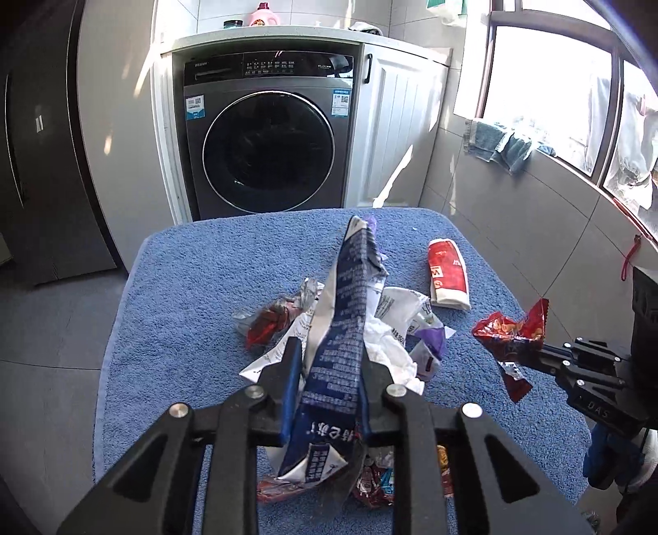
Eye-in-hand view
Depth reading at the washing machine at column 267, row 139?
1: 30.1 in
2: 48.2 in
Answer: 1
Depth reading at point column 117, row 357?
1: 17.5 in
2: 8.2 in
3: 1.8 in
4: 3.8 in
Answer: 2
Depth reading at the blue towel at column 197, row 288?
1: 22.3 in
2: 6.3 in
3: 3.3 in
4: 11.8 in
Answer: 4
Depth reading at point column 167, row 308?
1: 5.1 in
2: 3.5 in
3: 7.4 in
4: 10.7 in
Answer: 4
Depth reading at point column 242, row 71?
1: 22.8 in
2: 13.9 in
3: 37.3 in
Answer: 1
